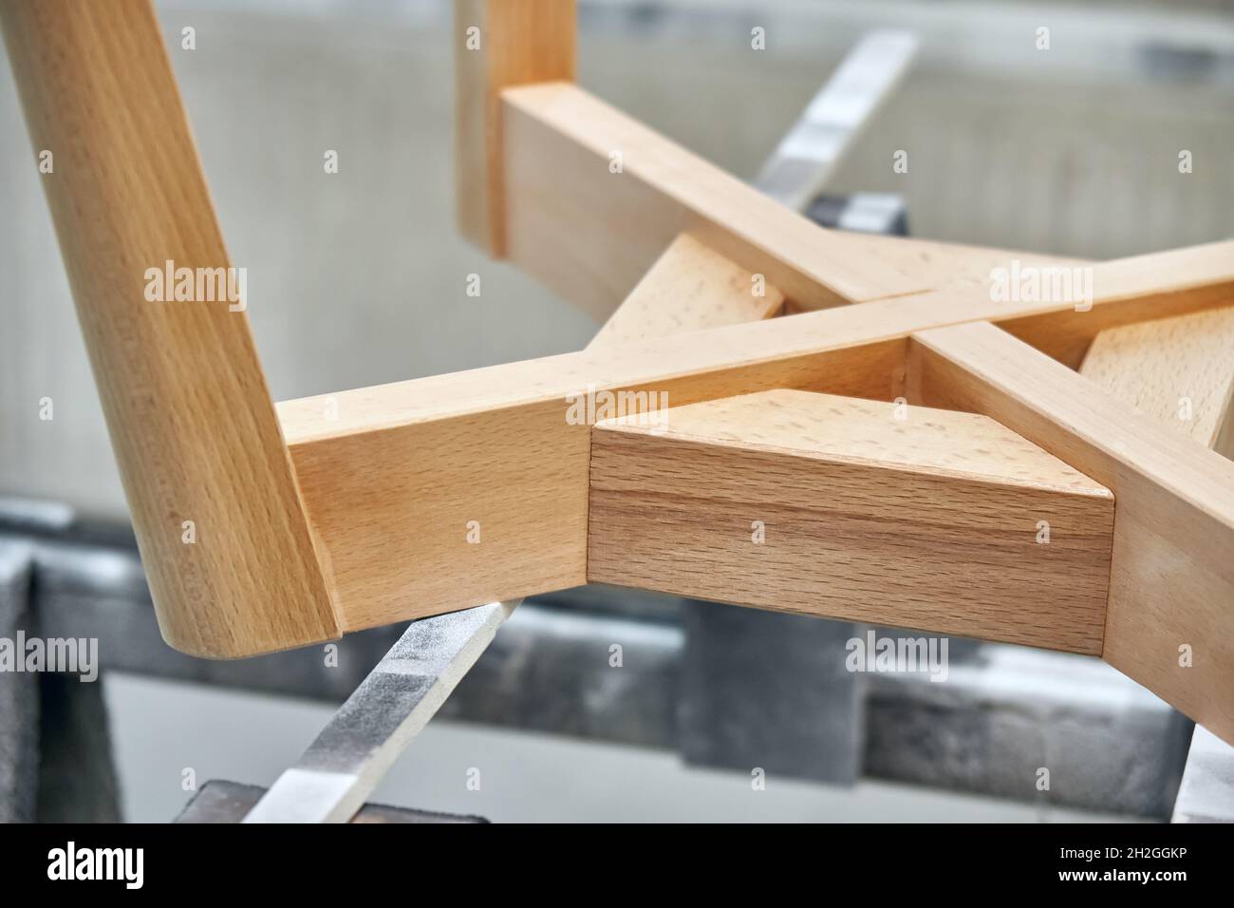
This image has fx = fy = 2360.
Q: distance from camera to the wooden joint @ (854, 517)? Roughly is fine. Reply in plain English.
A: 23 inches from the camera.
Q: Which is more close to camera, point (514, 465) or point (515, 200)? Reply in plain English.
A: Point (514, 465) sits closer.
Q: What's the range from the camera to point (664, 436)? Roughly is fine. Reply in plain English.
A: The depth is 23 inches.
